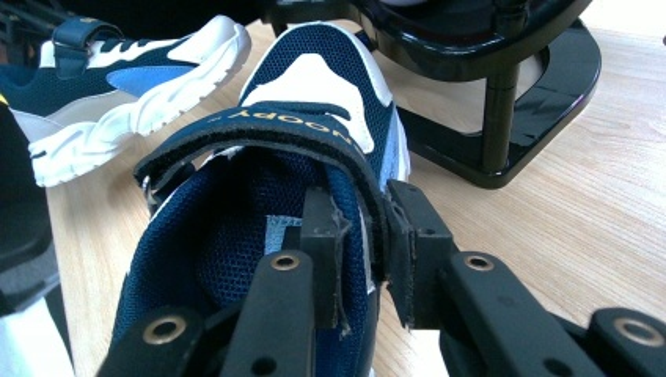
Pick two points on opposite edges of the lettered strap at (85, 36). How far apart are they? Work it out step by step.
Actual size ≈ 4.7 cm
Endpoints: (56, 62), (101, 22)
Size in the image = √((101 - 56)² + (62 - 22)²) = 60 px
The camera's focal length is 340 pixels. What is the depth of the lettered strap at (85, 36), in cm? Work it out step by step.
Distance from the camera = focal length · actual size / size in the image = 340 · 4.7 / 60 = 26.6 cm
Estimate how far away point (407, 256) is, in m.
0.079
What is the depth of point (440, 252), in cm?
7.6
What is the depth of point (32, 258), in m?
0.367
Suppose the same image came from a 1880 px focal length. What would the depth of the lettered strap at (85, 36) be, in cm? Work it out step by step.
Distance from the camera = focal length · actual size / size in the image = 1880 · 4.7 / 60 = 147.3 cm
